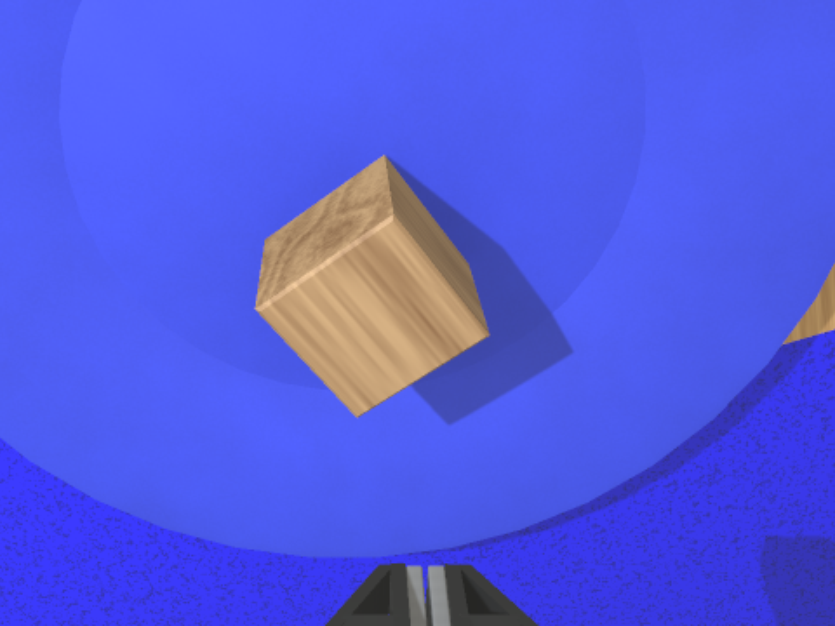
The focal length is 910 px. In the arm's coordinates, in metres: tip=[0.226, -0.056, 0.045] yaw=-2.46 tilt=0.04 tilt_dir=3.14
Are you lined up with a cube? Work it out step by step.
Cube: pixel (369, 289)
Going straight down, the gripper lands at: (388, 293)
Gap right in the image ≈ -0.004 m
Gap up in the image ≈ 0.001 m
Image right, in the arm's axes = (cos(yaw), sin(yaw)) = (cos(-2.46), sin(-2.46)) = (-0.777, -0.630)
Image up, in the arm's axes = (-sin(yaw), cos(yaw)) = (0.630, -0.777)
Move = gap right * image right + gap up * image up = -0.004 * (-0.777, -0.630) + 0.001 * (0.630, -0.777) = (0.004, 0.002) m
Target = tip + move = (0.226, -0.056) + (0.004, 0.002) = (0.230, -0.054) m
Distance to move = sqrt(0.004^2 + 0.002^2) = 0.004 m
Lined up (within 0.02 m)? 0.004 < 0.02, so yes
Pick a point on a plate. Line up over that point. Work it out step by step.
Plate: pixel (211, 126)
Going straight down, the gripper lands at: (388, 293)
Gap right in the image ≈ -0.041 m
Gap up in the image ≈ 0.026 m
Image right, in the arm's axes = (cos(yaw), sin(yaw)) = (cos(-2.46), sin(-2.46)) = (-0.777, -0.630)
Image up, in the arm's axes = (-sin(yaw), cos(yaw)) = (0.630, -0.777)
Move = gap right * image right + gap up * image up = -0.041 * (-0.777, -0.630) + 0.026 * (0.630, -0.777) = (0.048, 0.006) m
Target = tip + move = (0.226, -0.056) + (0.048, 0.006) = (0.274, -0.050) m
Distance to move = sqrt(0.048^2 + 0.006^2) = 0.048 m
Lined up to begin with (within 0.02 m)? 0.048 >= 0.02, so no
